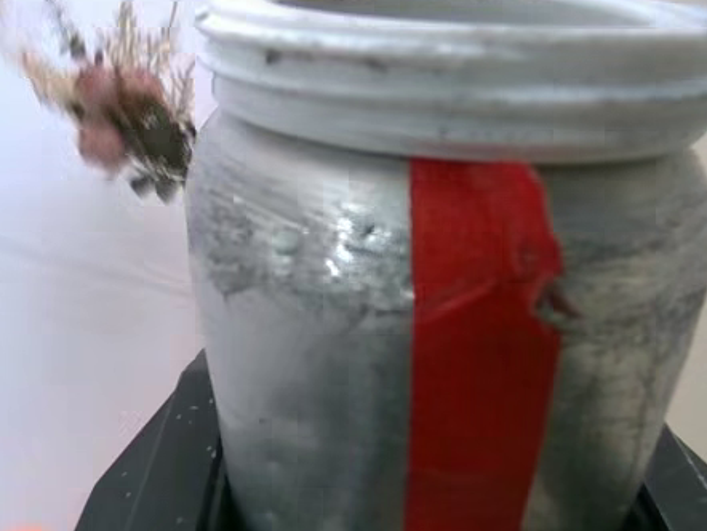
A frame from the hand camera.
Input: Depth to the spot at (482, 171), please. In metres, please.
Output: 0.053 m
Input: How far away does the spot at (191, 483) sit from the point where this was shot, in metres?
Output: 0.060 m
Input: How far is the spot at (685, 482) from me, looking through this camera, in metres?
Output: 0.063 m
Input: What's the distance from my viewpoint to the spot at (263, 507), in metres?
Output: 0.060 m
